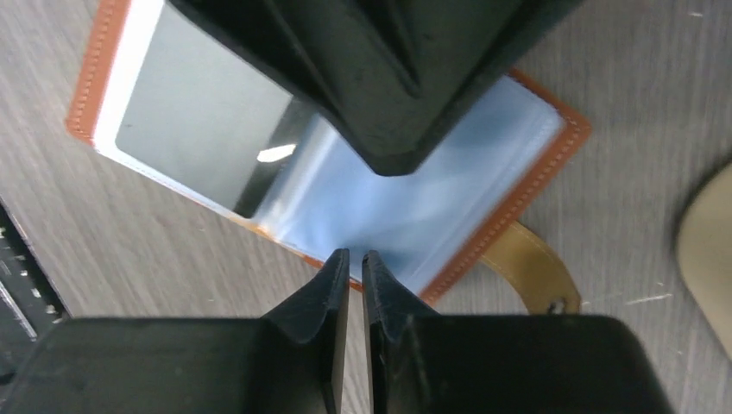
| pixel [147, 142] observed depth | 5.1 inches |
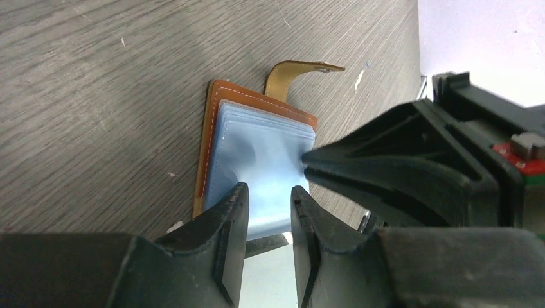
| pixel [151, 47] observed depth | 4.3 inches |
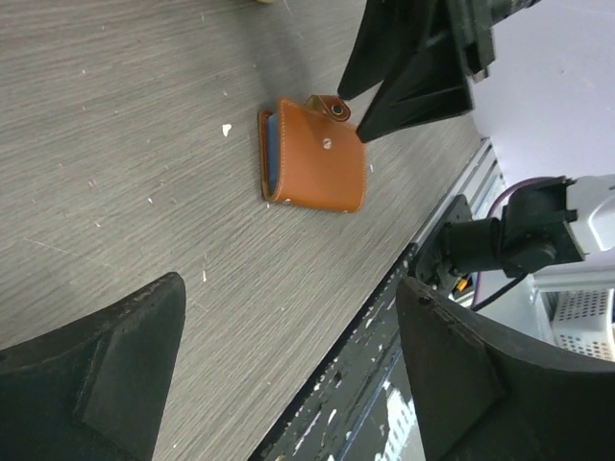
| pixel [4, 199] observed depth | 7.4 inches |
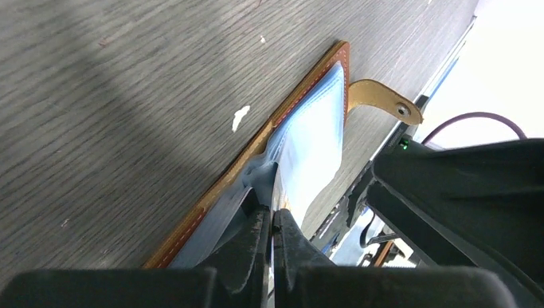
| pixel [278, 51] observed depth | 4.9 inches |
